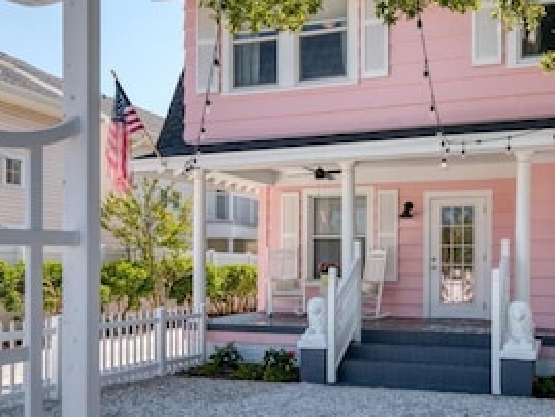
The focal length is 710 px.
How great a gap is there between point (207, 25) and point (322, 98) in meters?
2.37

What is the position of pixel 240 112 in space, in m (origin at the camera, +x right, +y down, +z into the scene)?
(-0.58, -1.56, 11.87)

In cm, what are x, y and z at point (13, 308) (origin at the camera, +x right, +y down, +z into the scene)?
(-485, 188, 1344)

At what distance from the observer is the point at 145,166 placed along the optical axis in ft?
37.8

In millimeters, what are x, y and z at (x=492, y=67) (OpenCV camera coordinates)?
(3159, -2061, 10351)

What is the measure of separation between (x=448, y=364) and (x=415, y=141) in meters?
3.02

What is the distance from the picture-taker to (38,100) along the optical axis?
56.5ft

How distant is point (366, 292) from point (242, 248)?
18638mm

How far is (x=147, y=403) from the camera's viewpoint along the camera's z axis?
804cm

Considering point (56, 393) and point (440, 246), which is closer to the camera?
point (56, 393)

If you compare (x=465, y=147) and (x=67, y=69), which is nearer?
(x=67, y=69)

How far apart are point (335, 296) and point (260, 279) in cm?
401

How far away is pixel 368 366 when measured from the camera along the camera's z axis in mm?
9048

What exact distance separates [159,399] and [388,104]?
5.59 metres

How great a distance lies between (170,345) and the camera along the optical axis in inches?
399

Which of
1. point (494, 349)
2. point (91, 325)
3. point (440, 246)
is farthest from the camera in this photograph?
point (440, 246)

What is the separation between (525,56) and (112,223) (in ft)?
35.5

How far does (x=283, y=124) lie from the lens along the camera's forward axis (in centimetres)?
1156

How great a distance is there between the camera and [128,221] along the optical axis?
642 inches

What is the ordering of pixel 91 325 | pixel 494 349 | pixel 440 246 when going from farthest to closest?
pixel 440 246
pixel 494 349
pixel 91 325

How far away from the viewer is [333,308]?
9.01 metres

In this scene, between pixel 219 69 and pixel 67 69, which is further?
pixel 219 69

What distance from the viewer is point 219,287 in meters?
17.4
